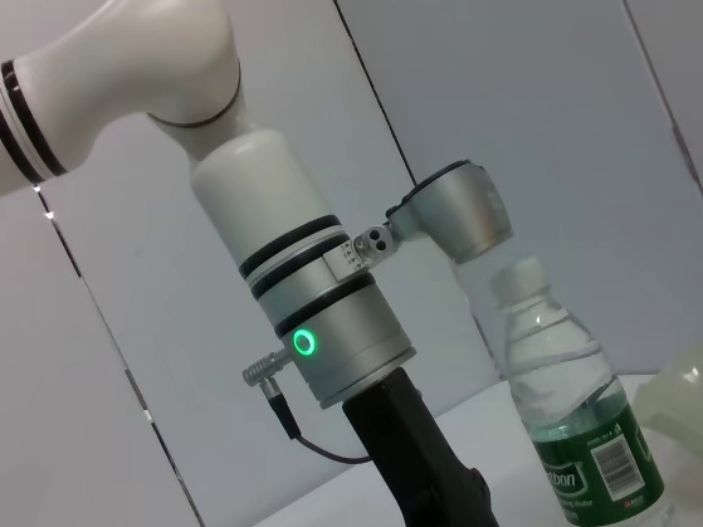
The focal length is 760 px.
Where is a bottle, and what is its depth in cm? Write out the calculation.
Position in the image: (570, 399)
Endpoints: (530, 433), (625, 392)
Size in pixels = √((625 − 530)² + (433 − 392)²) = 103 px
Real size ≈ 5.6 cm
Depth = focal length × real size ÷ size in pixels = 760 × 5.6 ÷ 103 = 41.3 cm
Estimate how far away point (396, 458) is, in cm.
37.0
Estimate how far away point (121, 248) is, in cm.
81.6
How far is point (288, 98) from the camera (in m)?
0.898
